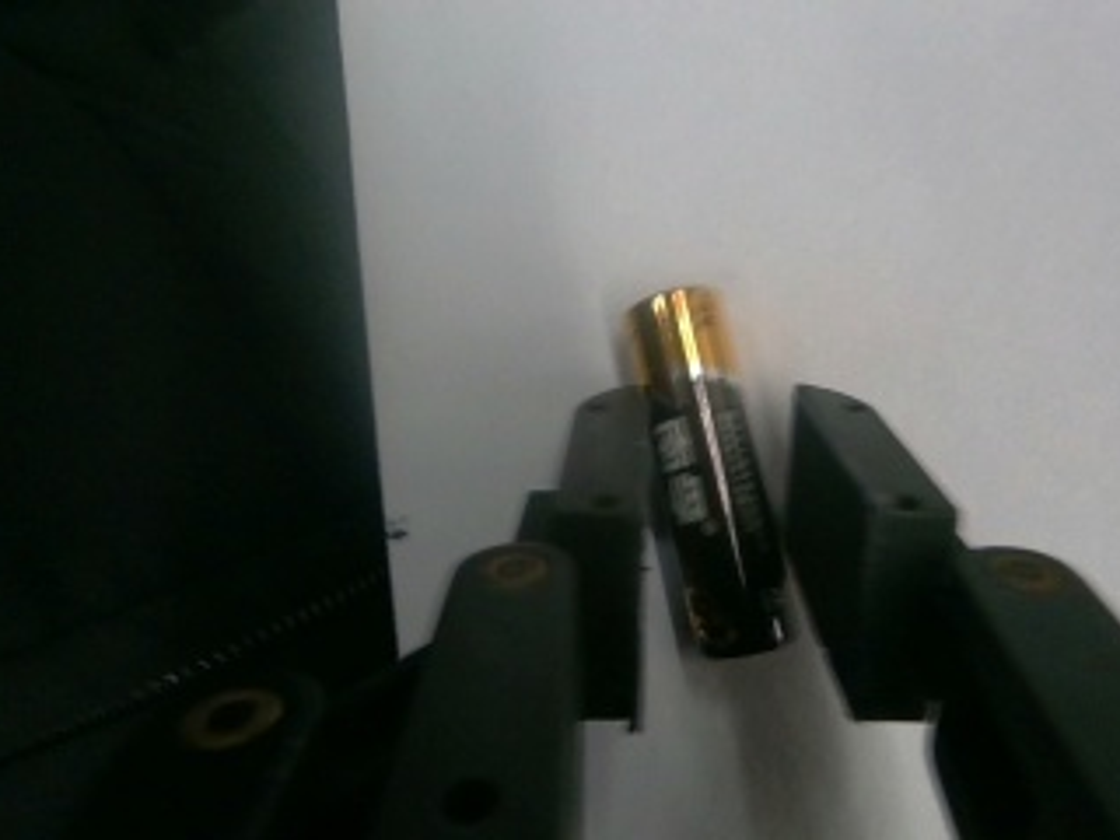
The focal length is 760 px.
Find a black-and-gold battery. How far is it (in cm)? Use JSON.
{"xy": [715, 512], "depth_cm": 9.2}
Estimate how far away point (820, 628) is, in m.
0.08
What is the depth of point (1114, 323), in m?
0.12
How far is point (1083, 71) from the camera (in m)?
0.12
